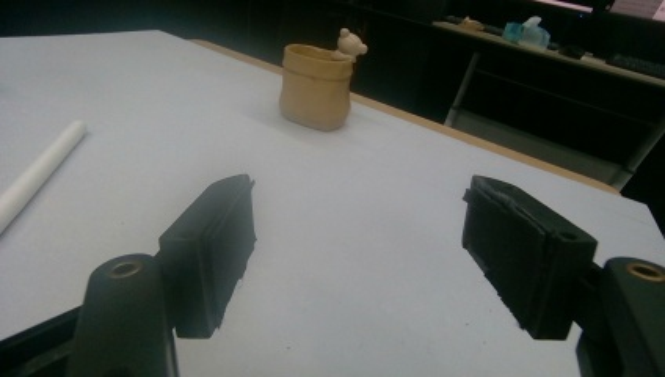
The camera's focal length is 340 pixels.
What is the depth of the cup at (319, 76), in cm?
37.4
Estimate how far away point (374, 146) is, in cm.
38.7
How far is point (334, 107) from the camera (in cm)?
38.2
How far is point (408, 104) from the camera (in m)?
1.750
